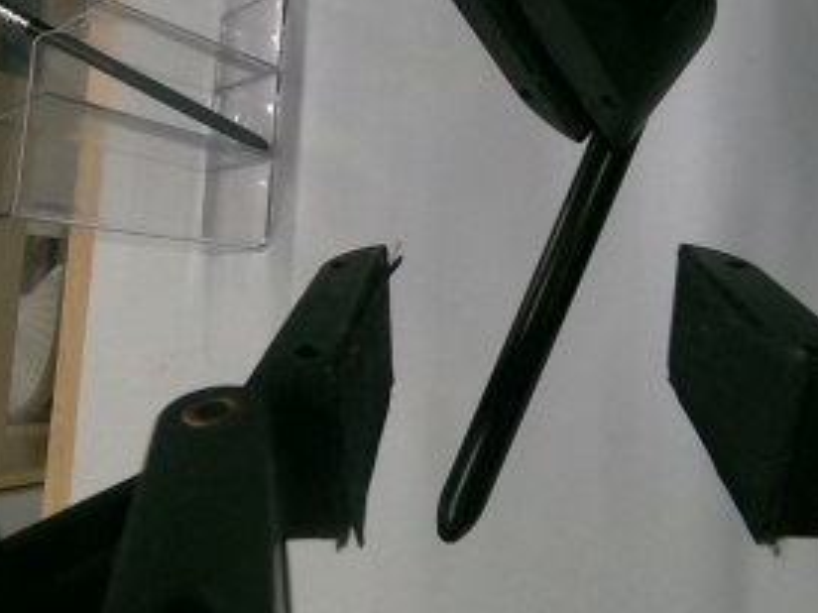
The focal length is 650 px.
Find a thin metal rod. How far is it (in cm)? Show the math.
Pixel: (605, 162)
Edge pixels: (446, 539), (611, 147)
Apparent size = sqrt((611 - 446)^2 + (539 - 147)^2) = 425 px
Physical size ≈ 6.9 cm
Distance from the camera = focal length * physical size / apparent size = 650 * 6.9 / 425 = 10.6 cm
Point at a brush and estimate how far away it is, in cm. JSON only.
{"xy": [197, 117], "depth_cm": 26.6}
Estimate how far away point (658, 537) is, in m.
0.175
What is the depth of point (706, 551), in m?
0.167
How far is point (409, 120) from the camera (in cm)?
24.8
